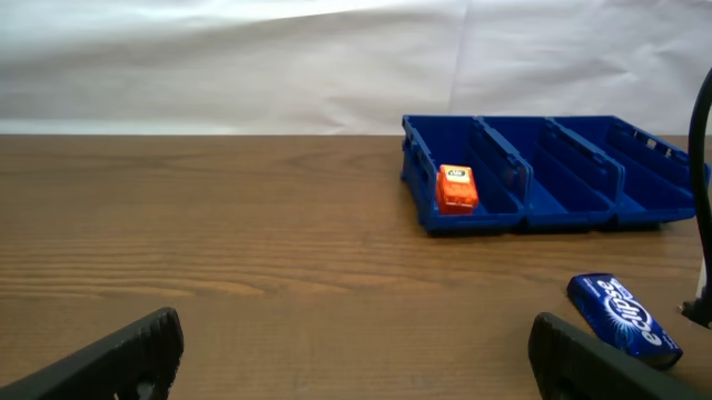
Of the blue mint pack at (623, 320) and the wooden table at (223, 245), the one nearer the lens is the blue mint pack.
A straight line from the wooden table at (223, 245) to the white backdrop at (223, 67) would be 30 centimetres long.
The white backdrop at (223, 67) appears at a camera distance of 54 centimetres.
